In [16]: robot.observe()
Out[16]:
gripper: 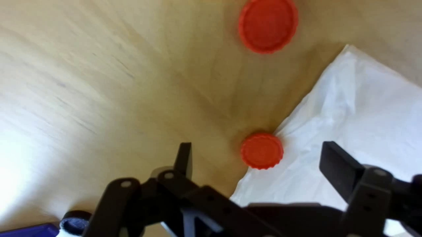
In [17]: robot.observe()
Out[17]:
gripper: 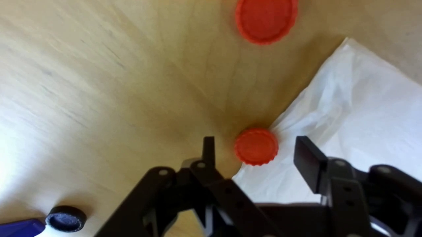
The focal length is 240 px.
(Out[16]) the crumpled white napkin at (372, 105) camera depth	17.1 cm
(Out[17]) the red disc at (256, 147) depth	17.9 cm
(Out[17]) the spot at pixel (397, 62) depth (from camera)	15.4 cm
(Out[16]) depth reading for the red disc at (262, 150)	18.3 cm
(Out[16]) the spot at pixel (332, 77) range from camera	15.8 cm
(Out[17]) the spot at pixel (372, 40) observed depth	14.5 cm
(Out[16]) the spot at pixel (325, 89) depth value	16.3 cm
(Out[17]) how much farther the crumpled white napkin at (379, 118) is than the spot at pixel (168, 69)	2.7 cm
